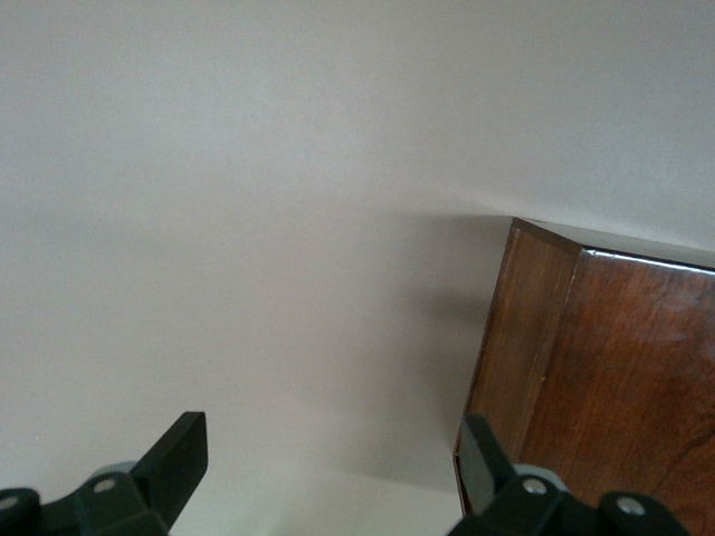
Given the point at (21,25) and the point at (476,476), return the one farther from the camera.
The point at (21,25).
Given the point at (499,160) and the point at (430,421), return the one farther from the camera.
The point at (430,421).
Quick one: depth of the point at (77,443)?
67 cm.
Camera-to-point at (150,322) range?
61 cm.
For this image, determine the depth of the point at (231,321).
60 cm.
What is the Euclidean distance between the point at (21,25) and the point at (499,160)?
61 cm.
How long would a straight line from the point at (430,421) to the point at (77,443) be?
55 cm.
